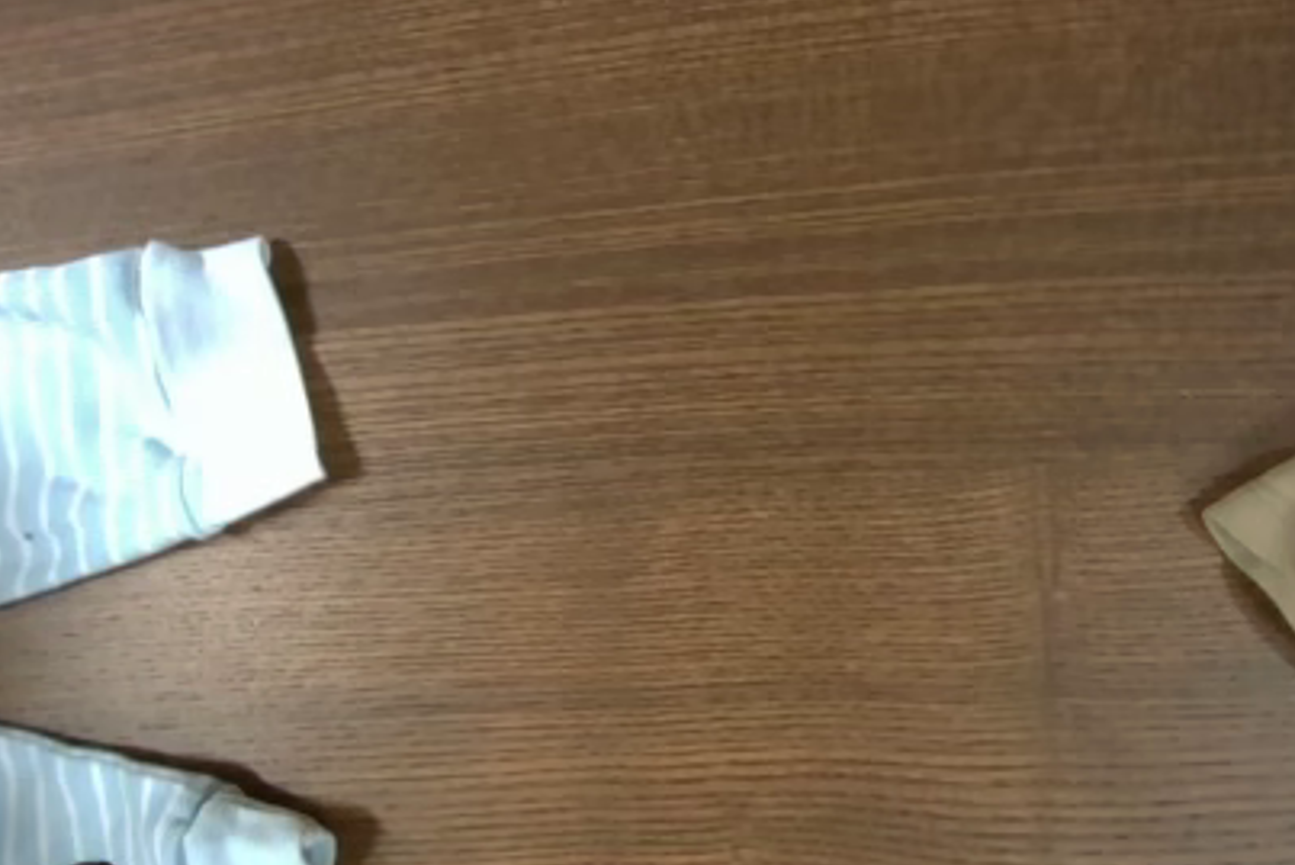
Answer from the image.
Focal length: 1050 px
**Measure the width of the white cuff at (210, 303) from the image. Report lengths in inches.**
1.4 in

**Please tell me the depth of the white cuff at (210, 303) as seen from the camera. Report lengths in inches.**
10.7 in

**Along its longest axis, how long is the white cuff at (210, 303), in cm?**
7.0 cm

